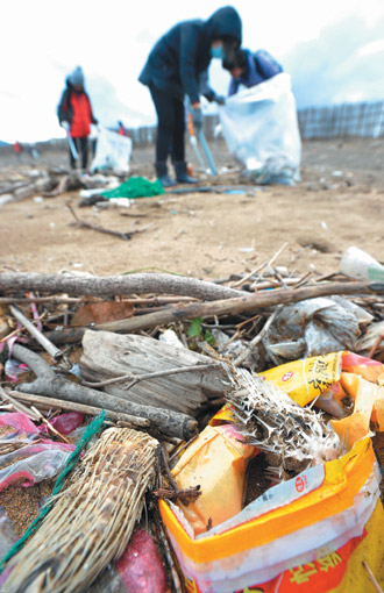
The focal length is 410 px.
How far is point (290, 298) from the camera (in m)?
1.249
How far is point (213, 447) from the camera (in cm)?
93.0
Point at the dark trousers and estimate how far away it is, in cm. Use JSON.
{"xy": [169, 126], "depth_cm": 360.9}
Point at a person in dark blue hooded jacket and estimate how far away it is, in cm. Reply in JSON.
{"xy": [185, 80], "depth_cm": 319.1}
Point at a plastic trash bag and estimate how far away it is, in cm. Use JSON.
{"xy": [264, 130], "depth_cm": 382.4}
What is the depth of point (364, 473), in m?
0.820
